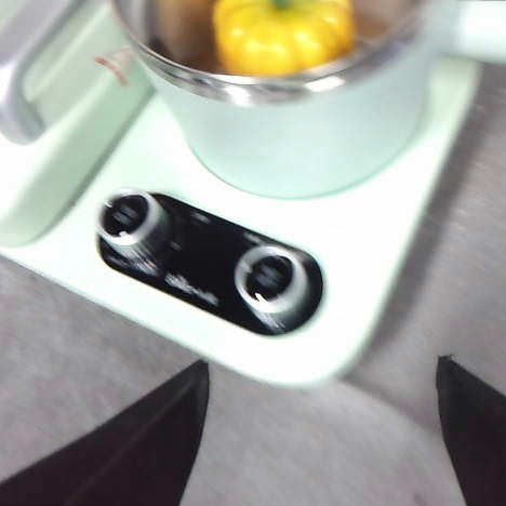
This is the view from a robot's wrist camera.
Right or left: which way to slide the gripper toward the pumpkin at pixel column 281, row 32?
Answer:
left
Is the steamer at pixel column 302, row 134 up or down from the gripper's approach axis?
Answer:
up
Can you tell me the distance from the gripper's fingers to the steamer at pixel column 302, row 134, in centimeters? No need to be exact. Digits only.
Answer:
13
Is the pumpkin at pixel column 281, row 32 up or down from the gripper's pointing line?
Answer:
up
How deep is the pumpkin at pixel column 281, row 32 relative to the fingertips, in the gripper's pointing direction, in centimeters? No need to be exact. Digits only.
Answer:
18
